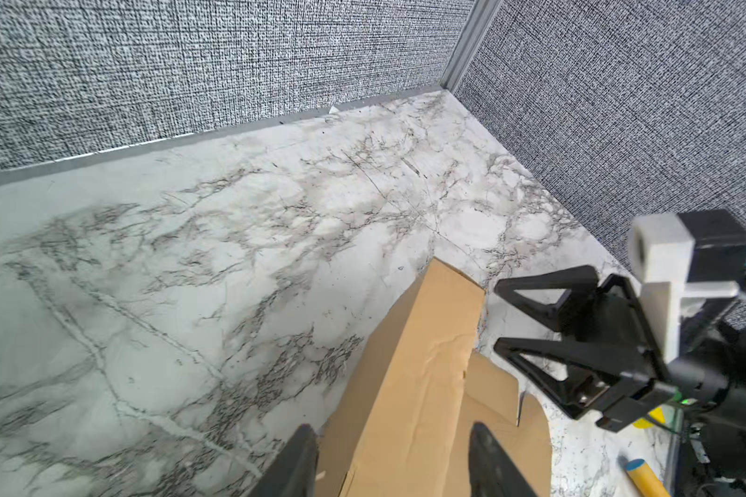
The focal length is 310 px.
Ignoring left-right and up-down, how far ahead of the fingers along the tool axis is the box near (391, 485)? 31 mm
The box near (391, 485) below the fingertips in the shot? yes
